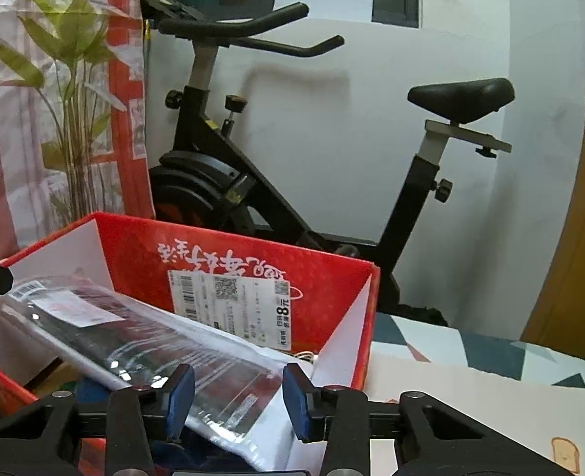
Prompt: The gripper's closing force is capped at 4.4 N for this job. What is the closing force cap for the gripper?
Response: The gripper's closing force is capped at 4.4 N.

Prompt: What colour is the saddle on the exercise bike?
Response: The saddle is black.

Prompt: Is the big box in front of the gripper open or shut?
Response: Open

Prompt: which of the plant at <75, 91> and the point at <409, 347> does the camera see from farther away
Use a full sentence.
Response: Comparing the point at <409, 347> and the plant at <75, 91>, the more distant object is the plant at <75, 91>.

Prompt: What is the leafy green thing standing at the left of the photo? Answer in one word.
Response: Plant

